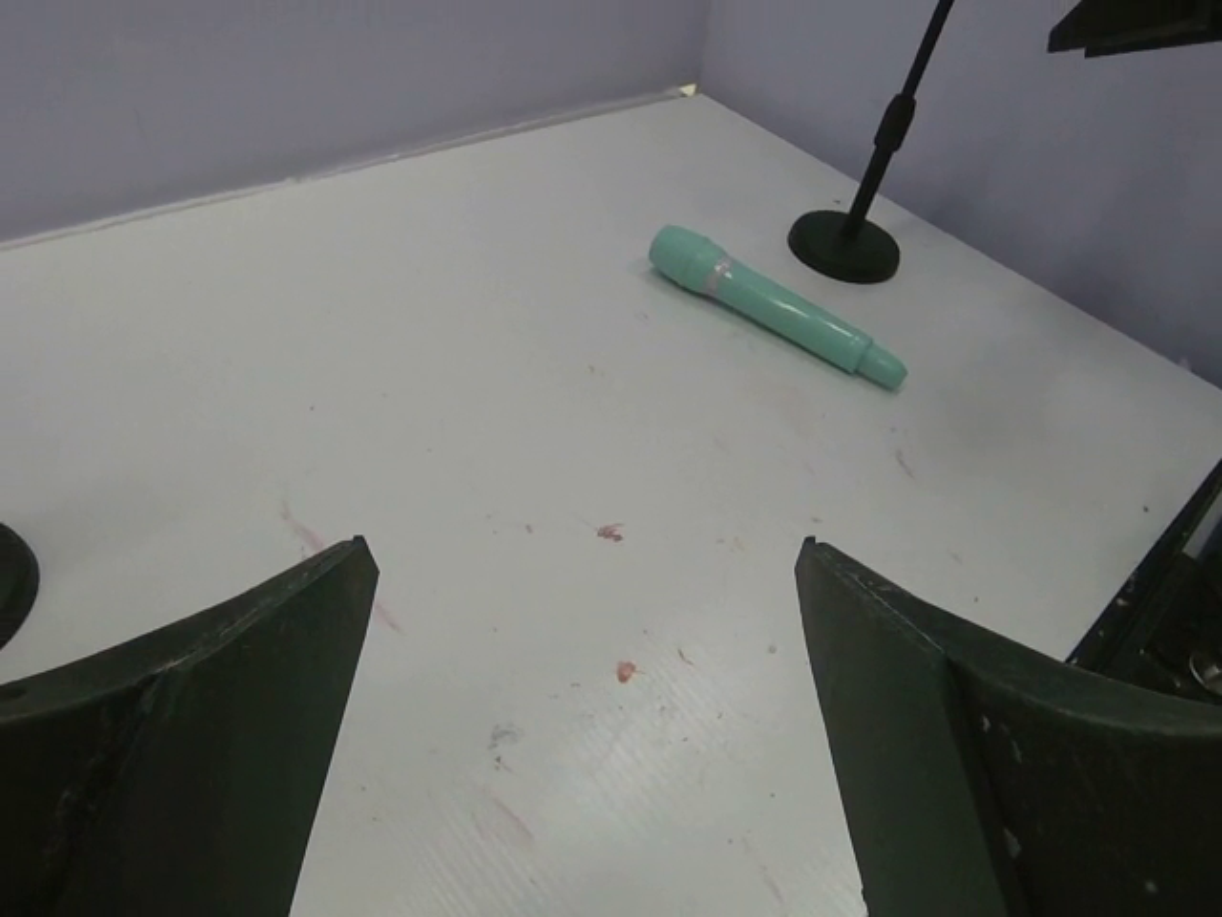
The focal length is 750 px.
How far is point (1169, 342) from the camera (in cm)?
72.4
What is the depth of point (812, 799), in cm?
37.0
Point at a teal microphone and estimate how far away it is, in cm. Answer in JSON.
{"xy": [684, 256], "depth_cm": 62.8}
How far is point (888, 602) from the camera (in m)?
0.109
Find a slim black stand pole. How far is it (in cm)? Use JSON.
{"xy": [837, 243], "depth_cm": 72.1}
